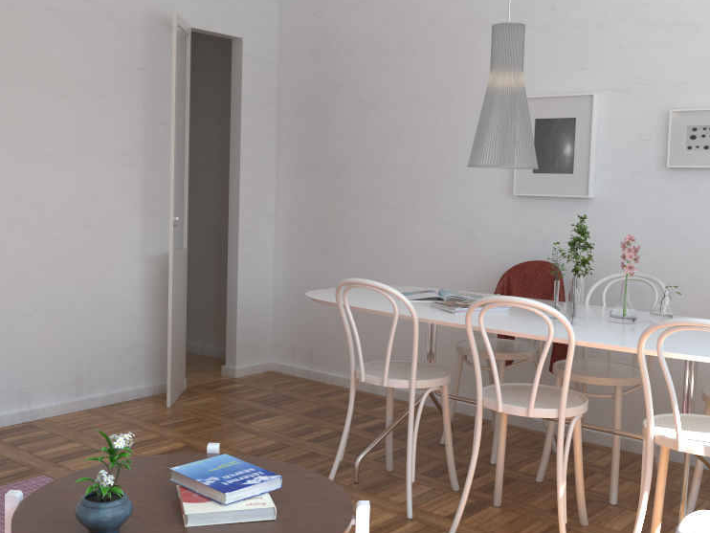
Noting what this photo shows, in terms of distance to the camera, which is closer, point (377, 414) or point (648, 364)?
point (648, 364)

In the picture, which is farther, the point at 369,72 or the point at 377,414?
the point at 369,72

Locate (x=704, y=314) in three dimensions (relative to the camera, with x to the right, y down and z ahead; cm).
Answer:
(164, 22, 402)

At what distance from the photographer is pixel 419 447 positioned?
4.22 meters

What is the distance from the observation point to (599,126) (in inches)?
169

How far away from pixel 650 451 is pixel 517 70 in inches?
62.2

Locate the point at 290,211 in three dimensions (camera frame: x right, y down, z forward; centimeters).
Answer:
(-43, -37, 566)

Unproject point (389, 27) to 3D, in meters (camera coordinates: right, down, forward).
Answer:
(0.21, -1.44, 5.07)

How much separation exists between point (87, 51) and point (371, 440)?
256cm

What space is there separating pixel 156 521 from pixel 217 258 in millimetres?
4704

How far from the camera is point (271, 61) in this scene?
560 cm

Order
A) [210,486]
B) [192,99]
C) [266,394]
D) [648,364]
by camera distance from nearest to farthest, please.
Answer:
[210,486]
[648,364]
[266,394]
[192,99]

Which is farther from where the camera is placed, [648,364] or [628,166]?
[628,166]

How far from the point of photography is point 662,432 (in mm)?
2778

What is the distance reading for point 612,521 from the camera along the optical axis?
132 inches

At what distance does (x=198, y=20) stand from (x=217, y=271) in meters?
1.85

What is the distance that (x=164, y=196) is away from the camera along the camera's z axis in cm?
501

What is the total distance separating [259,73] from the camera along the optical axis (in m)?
5.53

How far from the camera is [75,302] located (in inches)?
181

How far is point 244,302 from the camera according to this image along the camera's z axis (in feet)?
18.4

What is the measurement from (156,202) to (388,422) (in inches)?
81.6

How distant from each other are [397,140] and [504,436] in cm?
224

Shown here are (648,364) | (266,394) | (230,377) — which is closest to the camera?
(648,364)
